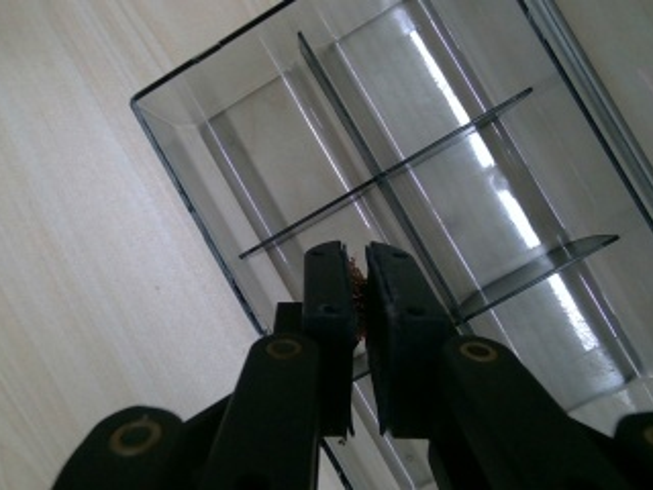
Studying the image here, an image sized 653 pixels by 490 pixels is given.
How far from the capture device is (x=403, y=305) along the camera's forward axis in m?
0.077

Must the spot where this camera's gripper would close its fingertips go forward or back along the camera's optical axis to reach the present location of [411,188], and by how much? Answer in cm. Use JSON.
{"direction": "forward", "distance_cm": 6.9}

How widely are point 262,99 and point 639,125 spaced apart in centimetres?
15.0

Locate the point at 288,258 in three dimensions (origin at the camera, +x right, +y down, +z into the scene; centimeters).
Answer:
(-1.6, 0.6, 18.6)

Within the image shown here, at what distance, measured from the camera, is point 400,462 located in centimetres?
18.6

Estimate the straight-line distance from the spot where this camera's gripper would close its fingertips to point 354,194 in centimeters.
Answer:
7.5

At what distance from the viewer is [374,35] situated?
0.181 metres

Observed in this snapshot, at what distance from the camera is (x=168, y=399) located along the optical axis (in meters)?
0.193

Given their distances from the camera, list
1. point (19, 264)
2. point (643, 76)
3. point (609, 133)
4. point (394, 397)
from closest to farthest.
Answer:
point (394, 397) < point (609, 133) < point (643, 76) < point (19, 264)

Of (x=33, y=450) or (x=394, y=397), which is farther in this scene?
(x=33, y=450)

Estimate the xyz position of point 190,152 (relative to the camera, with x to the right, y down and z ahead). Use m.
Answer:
(-0.059, -0.040, 0.189)

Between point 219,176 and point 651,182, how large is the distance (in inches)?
6.01

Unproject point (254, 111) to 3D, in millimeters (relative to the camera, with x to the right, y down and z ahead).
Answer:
(-31, -56, 185)

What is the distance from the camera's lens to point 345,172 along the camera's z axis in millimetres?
183

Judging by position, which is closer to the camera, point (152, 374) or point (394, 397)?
point (394, 397)

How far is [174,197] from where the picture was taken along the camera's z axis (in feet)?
0.623

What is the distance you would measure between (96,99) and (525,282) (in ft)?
0.638

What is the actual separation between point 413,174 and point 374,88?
3.8 cm

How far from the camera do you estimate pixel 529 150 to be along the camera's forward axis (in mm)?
178

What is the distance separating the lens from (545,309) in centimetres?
17.9

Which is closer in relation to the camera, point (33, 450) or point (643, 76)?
point (643, 76)

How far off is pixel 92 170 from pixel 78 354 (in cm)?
8.3

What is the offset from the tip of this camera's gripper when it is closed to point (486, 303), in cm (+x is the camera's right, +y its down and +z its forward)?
(5.6, 1.6, 5.8)

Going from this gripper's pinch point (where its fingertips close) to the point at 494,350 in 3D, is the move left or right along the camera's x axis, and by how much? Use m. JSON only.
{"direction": "right", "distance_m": 0.022}

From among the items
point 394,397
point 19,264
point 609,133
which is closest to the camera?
point 394,397

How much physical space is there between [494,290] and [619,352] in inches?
2.17

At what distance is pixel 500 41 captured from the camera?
0.581 feet
